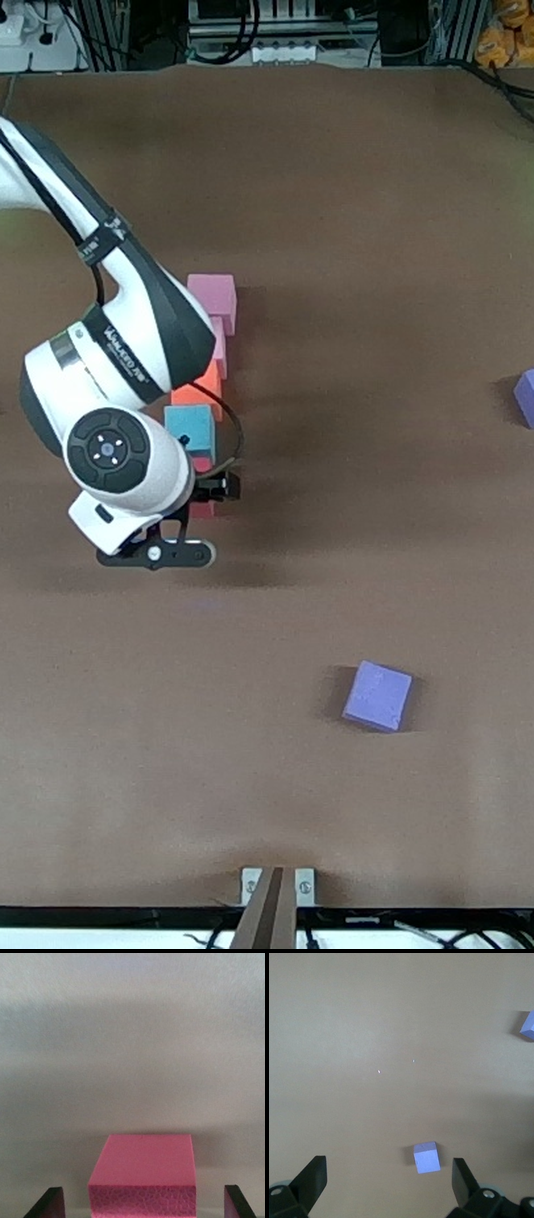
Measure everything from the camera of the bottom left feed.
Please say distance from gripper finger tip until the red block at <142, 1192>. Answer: Around 2.6 centimeters
